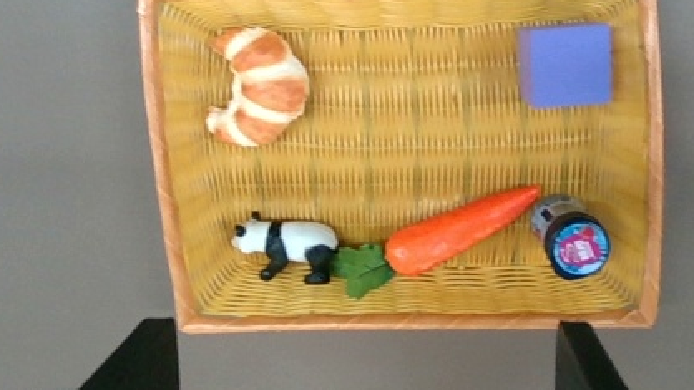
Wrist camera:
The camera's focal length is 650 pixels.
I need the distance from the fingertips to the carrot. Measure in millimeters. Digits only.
386
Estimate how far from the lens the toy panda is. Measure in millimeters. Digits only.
554
